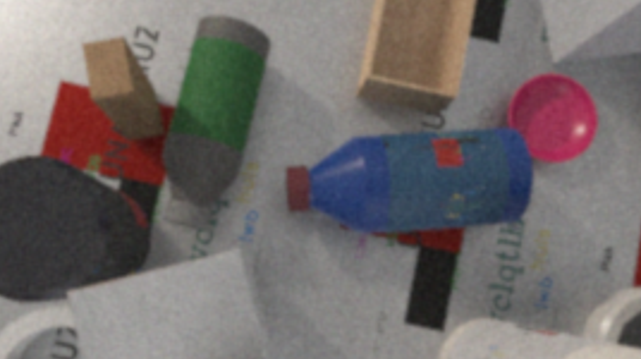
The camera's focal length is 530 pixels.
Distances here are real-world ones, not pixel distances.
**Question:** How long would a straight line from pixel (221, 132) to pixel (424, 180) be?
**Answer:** Approximately 5.1 inches

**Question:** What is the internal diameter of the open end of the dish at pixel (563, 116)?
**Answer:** Approximately 2.4 inches

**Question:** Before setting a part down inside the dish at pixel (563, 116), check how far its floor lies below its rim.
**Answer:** Approximately 0.5 inches

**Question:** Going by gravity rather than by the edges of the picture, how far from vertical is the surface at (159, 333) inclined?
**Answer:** Approximately 90°

